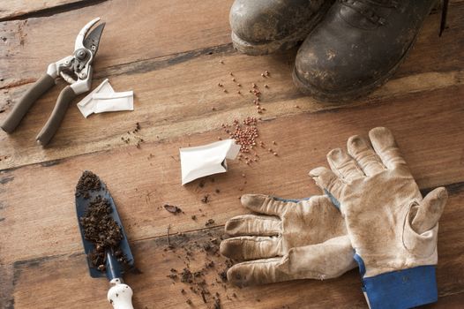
1. Sanity check: how long is the white paper seed packet at (206, 159) really? Answer in meters.
0.090m.
2. How wide must the gripper open to fit around the gray shear handle at (56, 116)? Answer in meters.
0.019m.
3. I'm curious how wide the leather work glove at (288, 240) is. Answer in meters.
0.107m.
4. What's the physical length of the gray shear handle at (56, 116)? Answer in meters.
0.096m.
5. How long is the trowel blade at (114, 214) in reality? Answer in meters.
0.153m.
